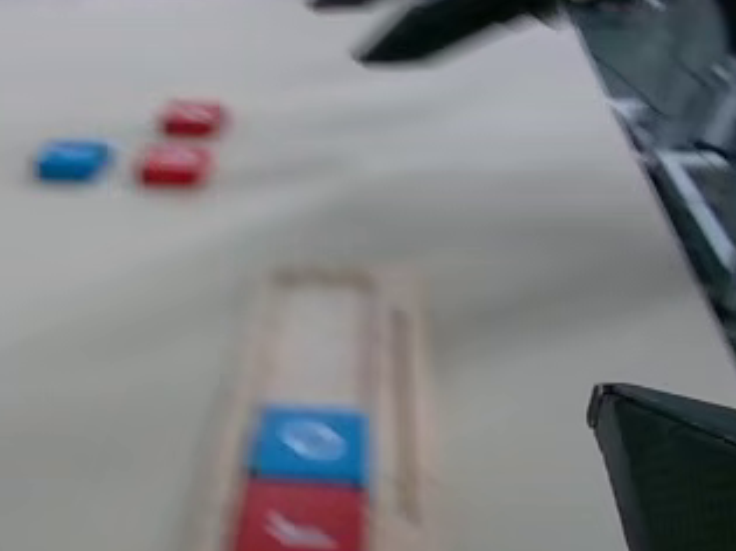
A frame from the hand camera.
From the viewpoint of this photo, point <304, 236> is 37 cm away.
From the viewpoint of this photo, point <424, 26> is 39 cm away.
From the viewpoint of this photo, point <360, 208> is 39 cm away.
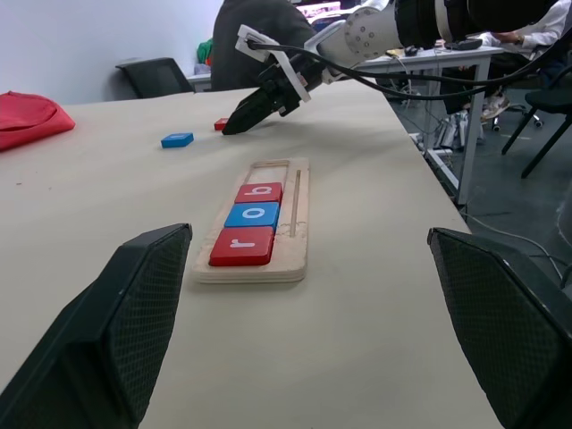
From the viewpoint of this photo, point <320, 54> is 39 cm away.
From the viewpoint of this photo, point <222, 164> is 34 cm away.
From the viewpoint of this photo, point <496, 256> is 7 cm away.
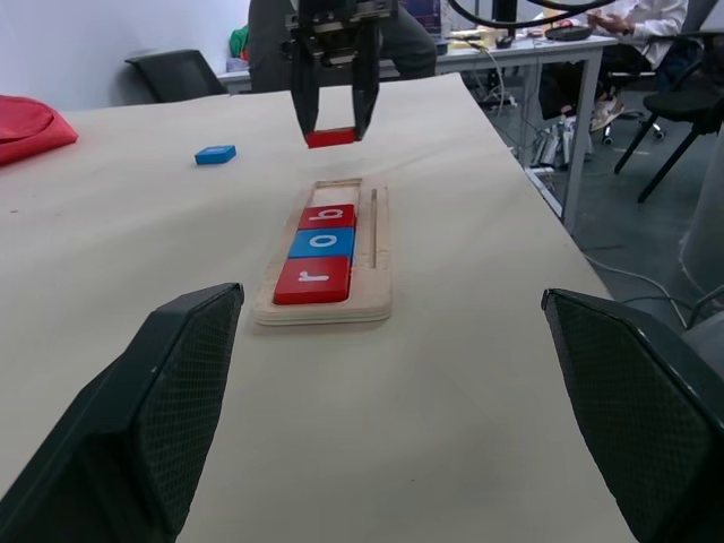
From the viewpoint of this photo, point <342, 186> is 31 cm away.
From the viewpoint of this photo, point <457, 264> is 22 cm away.
From the viewpoint of this photo, point <188, 419> is 7 cm away.
